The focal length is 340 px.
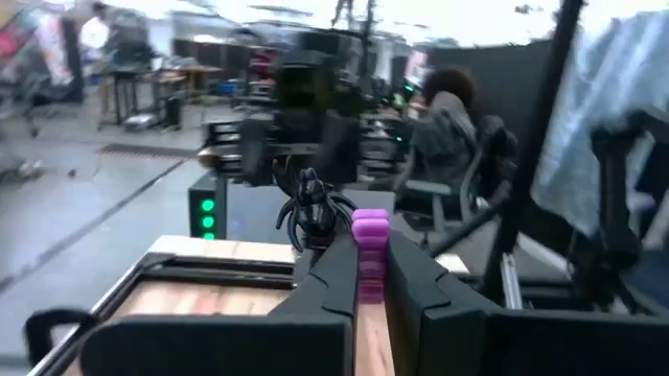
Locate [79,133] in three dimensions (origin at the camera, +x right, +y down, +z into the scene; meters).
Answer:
(-3.882, -0.873, 5.063)

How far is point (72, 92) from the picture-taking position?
5.02 m

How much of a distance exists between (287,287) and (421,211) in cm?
128.0

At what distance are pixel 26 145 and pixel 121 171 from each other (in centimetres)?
170.8

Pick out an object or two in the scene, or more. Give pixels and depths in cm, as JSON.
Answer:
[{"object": "purple trinket", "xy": [370, 251], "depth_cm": 10.1}]

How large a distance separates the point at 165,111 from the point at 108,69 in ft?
3.11

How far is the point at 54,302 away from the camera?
179.6 centimetres

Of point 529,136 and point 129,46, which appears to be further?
point 129,46

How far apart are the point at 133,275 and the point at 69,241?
2.27 meters

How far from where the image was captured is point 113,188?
3305mm

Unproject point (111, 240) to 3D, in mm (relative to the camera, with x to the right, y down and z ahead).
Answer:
(-1639, 364, 2439)

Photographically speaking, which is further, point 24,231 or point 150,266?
point 24,231

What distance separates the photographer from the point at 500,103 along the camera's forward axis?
3291mm

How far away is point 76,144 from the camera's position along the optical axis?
15.060 feet

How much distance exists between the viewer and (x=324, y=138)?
0.31 metres

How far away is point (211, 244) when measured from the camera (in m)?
0.81

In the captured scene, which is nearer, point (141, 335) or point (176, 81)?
point (141, 335)

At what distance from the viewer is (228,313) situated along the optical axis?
24.11 inches
